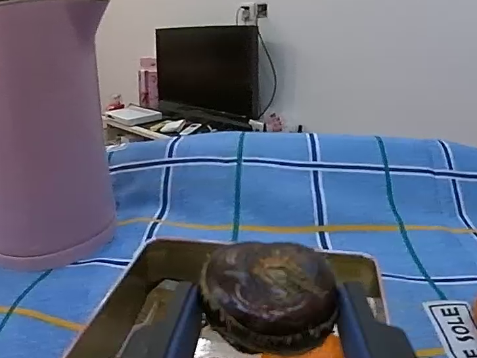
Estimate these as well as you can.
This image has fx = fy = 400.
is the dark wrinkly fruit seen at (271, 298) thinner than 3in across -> Yes.
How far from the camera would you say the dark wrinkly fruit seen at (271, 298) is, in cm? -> 10.6cm.
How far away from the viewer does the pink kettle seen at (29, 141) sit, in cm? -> 26.6cm.
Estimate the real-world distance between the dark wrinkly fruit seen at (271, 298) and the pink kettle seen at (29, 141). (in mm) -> 252mm.
